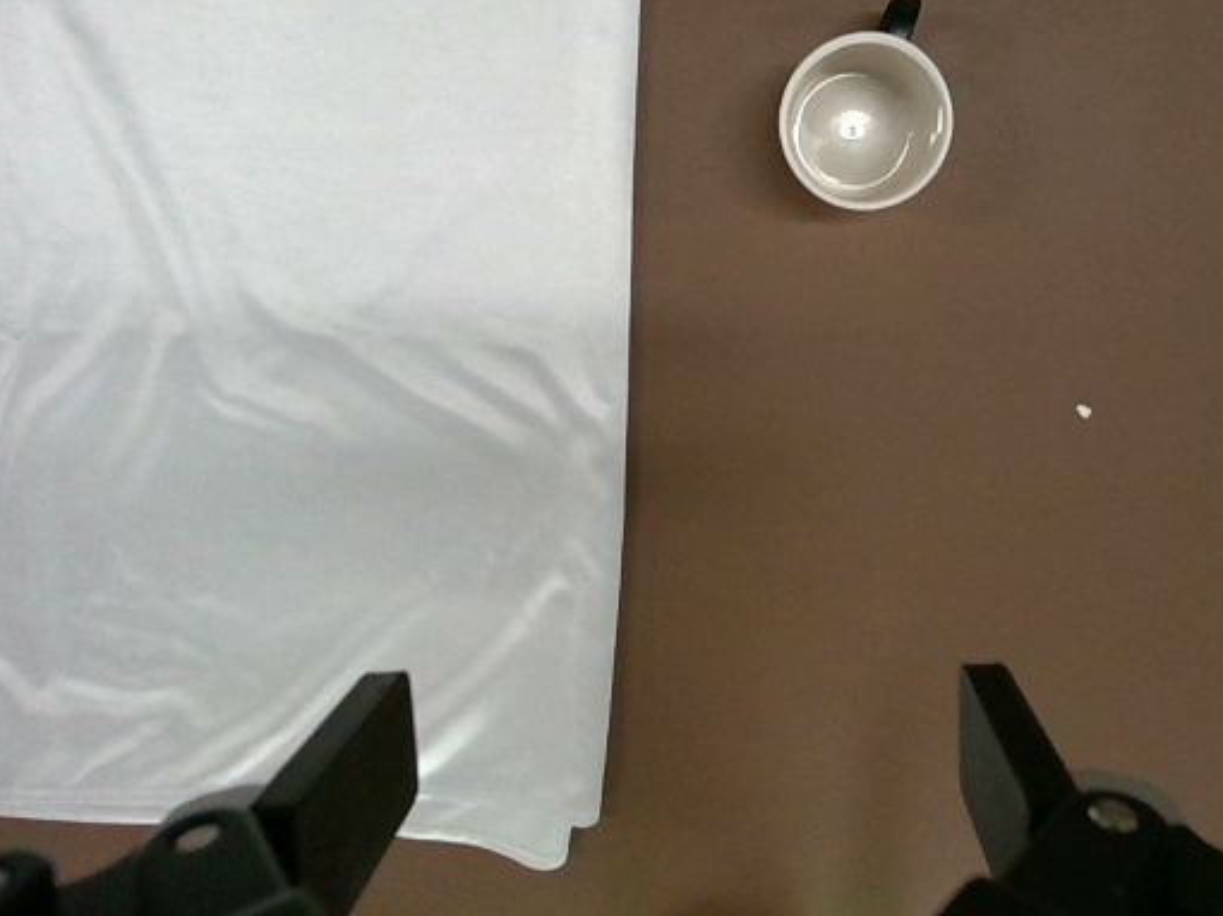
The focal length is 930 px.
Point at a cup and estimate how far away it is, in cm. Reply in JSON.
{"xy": [866, 113], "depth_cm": 57.8}
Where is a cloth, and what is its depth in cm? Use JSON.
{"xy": [310, 41], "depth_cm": 58.2}
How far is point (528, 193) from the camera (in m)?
0.595
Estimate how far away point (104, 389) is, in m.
0.620
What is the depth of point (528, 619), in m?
0.635
